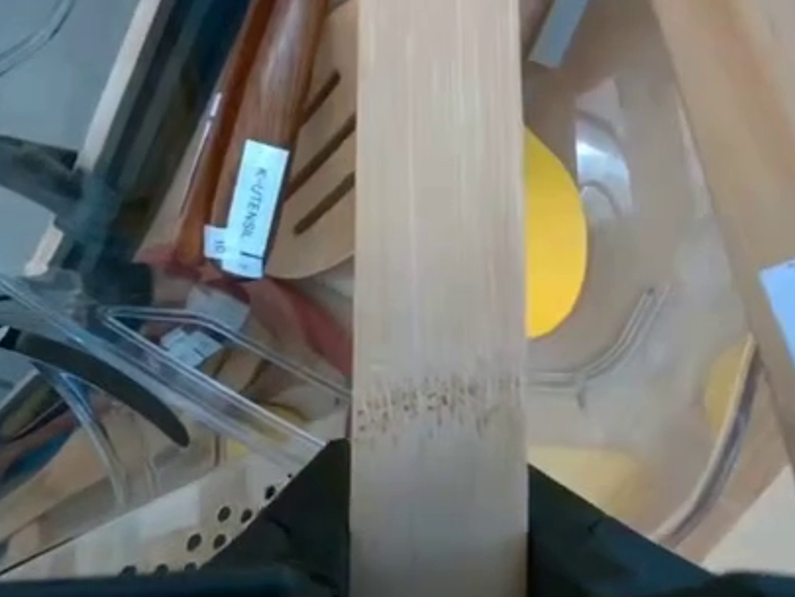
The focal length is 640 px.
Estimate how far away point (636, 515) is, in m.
0.20
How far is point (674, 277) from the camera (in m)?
0.18
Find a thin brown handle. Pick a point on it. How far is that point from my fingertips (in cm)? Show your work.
Where the fingertips would meet: at (420, 468), depth ~ 11.0 cm
Thin brown handle: at (275, 93), depth ~ 16.9 cm
Forward = object depth - fingertip depth = 16.9 - 11.0 = 5.9 cm
Right of the fingertips ~ -3.3 cm
Down from the fingertips ~ -9.0 cm
Total distance = sqrt(forward**2 + right**2 + down**2) = sqrt(5.9**2 + (-3.3)**2 + (-9.0)**2) = 11.3 cm
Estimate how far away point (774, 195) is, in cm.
9.8
